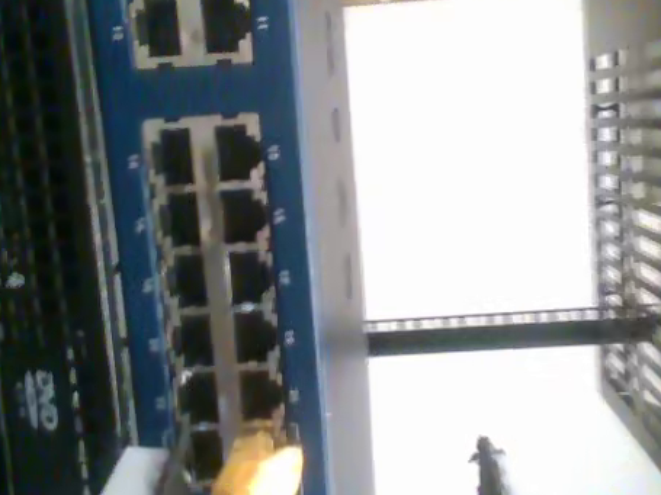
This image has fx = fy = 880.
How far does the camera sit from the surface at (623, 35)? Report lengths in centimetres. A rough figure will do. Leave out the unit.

48

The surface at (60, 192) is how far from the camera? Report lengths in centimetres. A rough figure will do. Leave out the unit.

19

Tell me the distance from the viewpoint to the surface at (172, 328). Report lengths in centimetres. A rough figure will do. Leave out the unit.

20

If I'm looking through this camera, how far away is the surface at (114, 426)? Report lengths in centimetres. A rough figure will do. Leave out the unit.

20

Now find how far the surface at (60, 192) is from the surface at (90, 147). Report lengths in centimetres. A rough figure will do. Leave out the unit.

1

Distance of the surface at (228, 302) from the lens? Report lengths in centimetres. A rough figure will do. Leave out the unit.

20

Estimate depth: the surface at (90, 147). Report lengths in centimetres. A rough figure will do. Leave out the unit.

19

